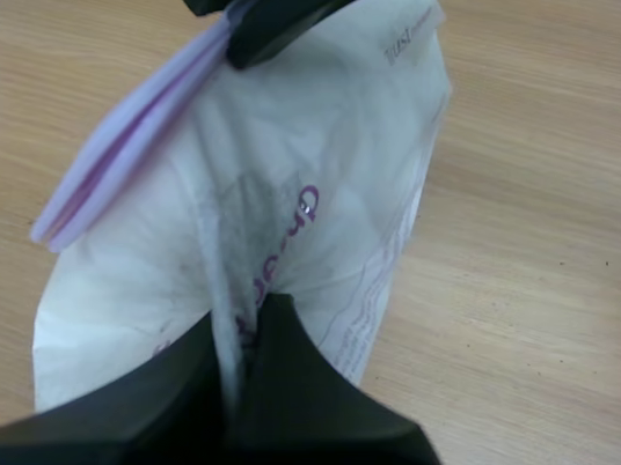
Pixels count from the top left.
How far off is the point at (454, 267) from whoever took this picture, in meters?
0.221 meters from the camera.
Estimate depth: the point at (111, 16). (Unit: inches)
Approximately 11.4 inches.
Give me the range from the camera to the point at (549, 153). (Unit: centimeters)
It's about 26.3 centimeters away.
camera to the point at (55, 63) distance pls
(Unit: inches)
About 10.4 inches from the camera.
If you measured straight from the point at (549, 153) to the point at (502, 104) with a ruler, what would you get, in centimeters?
~4.2 centimeters
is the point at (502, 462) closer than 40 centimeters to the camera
yes
